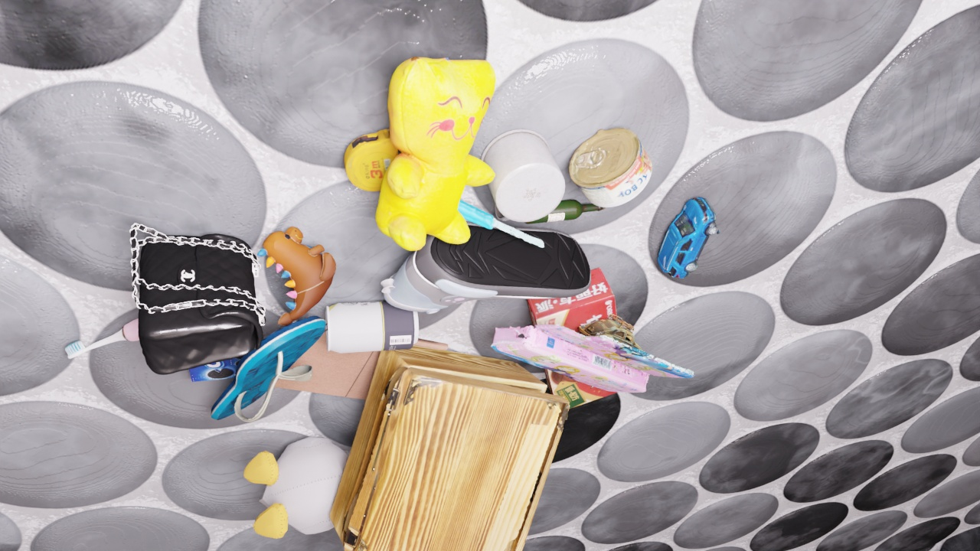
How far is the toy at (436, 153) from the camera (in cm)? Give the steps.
Opposite edges: (436, 59), (416, 251)
Real size across the line of sight ≈ 19.7 cm
Size in pixels = sqrt((436 - 416)^2 + (251 - 59)^2) = 193 px
Focal length ≈ 700 px
Distance = focal length * real size / size in pixels = 700 * 19.7 / 193 = 71.5 cm
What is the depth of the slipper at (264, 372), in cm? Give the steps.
Opposite edges: (311, 316), (213, 419)
Real size across the line of sight ≈ 17.7 cm
Size in pixels = sqrt((311 - 213)^2 + (419 - 316)^2) = 142 px
Distance = focal length * real size / size in pixels = 700 * 17.7 / 142 = 87.3 cm
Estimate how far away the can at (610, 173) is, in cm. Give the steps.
Opposite edges: (576, 185), (638, 137)
Real size across the line of sight ≈ 8.8 cm
Size in pixels = sqrt((638 - 576)^2 + (185 - 137)^2) = 78 px
Distance = focal length * real size / size in pixels = 700 * 8.8 / 78 = 79.0 cm
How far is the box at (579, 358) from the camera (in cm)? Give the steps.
Opposite edges: (491, 345), (692, 376)
Real size across the line of sight ≈ 26.5 cm
Size in pixels = sqrt((692 - 491)^2 + (376 - 345)^2) = 203 px
Distance = focal length * real size / size in pixels = 700 * 26.5 / 203 = 91.4 cm
